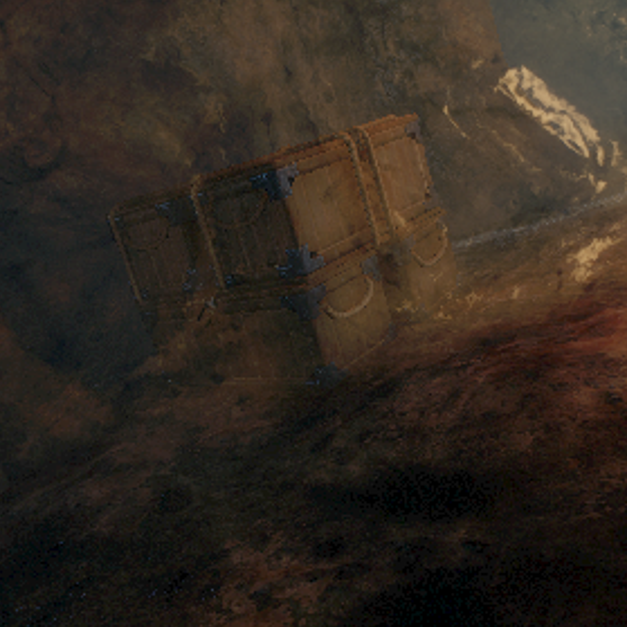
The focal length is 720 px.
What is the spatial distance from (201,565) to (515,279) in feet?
14.6

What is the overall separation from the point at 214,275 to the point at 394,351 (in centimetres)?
156

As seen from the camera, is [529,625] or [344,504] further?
[344,504]

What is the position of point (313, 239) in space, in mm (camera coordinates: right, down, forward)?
(-28, -542, 5415)

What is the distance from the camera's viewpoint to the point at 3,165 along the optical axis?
7.93m

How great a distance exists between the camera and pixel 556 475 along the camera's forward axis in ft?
11.4

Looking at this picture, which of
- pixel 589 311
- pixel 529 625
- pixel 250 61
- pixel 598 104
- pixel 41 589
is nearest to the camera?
pixel 529 625

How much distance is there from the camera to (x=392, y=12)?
32.4 ft

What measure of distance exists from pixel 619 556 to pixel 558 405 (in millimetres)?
1265

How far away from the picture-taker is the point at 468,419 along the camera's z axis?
4060 mm

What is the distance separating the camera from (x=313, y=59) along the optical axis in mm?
10125

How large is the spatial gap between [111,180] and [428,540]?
6.70 metres

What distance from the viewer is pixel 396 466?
3894 mm

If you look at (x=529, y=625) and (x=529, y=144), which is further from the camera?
(x=529, y=144)

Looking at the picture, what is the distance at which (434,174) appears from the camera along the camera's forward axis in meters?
10.2

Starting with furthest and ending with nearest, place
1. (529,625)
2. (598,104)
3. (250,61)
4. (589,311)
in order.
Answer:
(598,104), (250,61), (589,311), (529,625)

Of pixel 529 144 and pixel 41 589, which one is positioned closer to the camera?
pixel 41 589

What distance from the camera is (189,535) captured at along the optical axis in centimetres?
384

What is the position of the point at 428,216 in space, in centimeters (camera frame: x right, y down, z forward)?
(98, -85, 659)

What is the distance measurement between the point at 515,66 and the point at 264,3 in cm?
1134

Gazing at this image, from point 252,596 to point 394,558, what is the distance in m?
0.62

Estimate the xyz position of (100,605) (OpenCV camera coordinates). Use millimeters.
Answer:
(-1029, 1400, 3295)

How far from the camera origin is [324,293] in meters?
5.42
